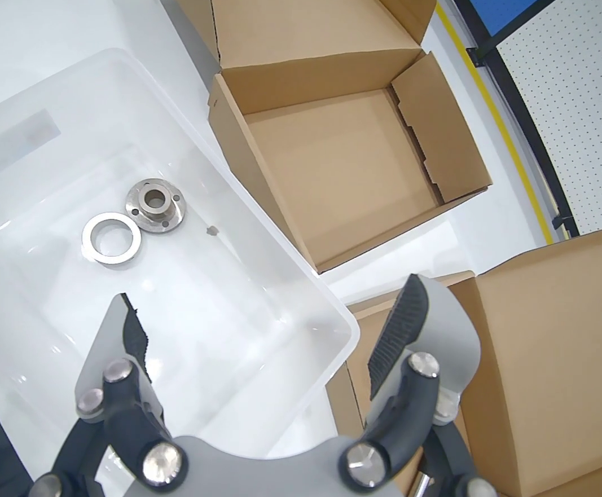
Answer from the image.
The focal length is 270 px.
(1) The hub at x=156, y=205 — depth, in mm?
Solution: 264
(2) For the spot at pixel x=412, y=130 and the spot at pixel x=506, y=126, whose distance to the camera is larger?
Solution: spot at pixel x=506, y=126
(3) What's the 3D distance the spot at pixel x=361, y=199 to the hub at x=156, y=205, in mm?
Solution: 252
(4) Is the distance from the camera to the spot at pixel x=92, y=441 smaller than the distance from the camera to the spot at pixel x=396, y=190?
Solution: Yes
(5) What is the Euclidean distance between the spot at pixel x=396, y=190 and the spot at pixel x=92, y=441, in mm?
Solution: 410
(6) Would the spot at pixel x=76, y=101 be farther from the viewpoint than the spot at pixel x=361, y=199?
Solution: No
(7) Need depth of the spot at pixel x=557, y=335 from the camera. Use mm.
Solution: 334
